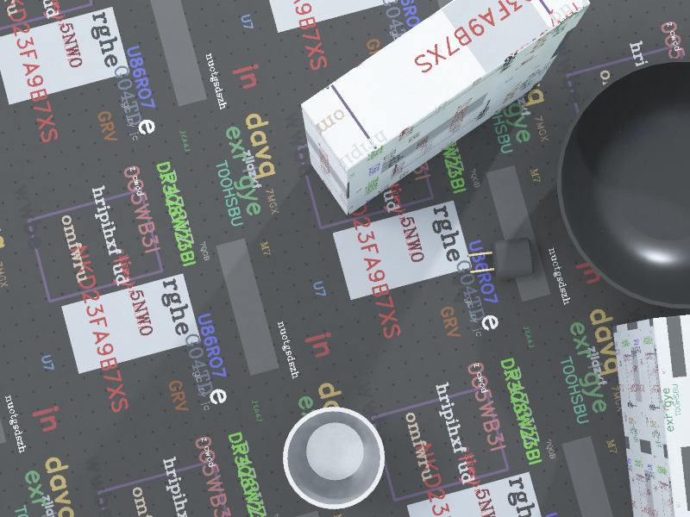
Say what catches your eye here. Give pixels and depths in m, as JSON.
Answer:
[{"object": "charger", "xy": [510, 258], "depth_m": 1.237}, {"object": "cup", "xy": [334, 457], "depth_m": 1.243}]

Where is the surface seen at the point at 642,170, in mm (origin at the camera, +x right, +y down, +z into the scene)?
(229, -68, 1259)

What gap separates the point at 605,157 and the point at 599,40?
0.305 ft

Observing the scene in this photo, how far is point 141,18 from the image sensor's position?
1.273 meters

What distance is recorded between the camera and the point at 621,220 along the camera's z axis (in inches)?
49.42

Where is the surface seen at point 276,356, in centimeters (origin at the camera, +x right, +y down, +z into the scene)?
(-5.2, 7.5, 125.3)

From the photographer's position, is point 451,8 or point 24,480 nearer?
point 451,8

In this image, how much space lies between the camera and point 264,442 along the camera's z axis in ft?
4.096

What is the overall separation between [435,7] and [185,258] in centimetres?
27.6

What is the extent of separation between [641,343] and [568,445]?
0.141 m

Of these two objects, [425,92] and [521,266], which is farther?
[521,266]

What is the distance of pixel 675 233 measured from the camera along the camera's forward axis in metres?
1.256

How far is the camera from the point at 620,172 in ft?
4.130

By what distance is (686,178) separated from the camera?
1.259 metres

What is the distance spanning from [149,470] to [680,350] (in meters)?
0.417

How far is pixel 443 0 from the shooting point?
127.3 centimetres

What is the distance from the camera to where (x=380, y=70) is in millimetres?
990

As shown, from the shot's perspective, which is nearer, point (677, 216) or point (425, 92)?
point (425, 92)
